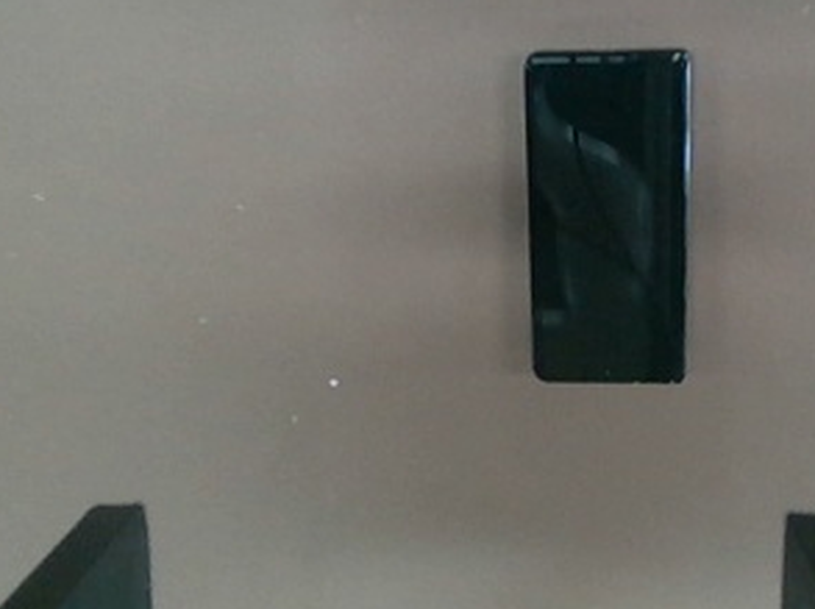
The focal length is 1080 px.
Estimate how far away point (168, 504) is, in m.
0.547
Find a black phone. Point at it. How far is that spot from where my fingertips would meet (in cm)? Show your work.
Where the fingertips would meet: at (478, 537), depth ≈ 16.4 cm
Black phone: at (607, 112), depth ≈ 46.6 cm
Ahead = object depth − fingertip depth = 46.6 − 16.4 = 30.2 cm
Right of the fingertips ≈ 3.6 cm
Down from the fingertips ≈ -7.4 cm
Straight-line distance = √(ahead² + right² + down²) = √(30.2² + 3.6² + (-7.4)²) = 31.3 cm
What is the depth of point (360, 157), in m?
0.488
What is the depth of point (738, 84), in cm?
47.2
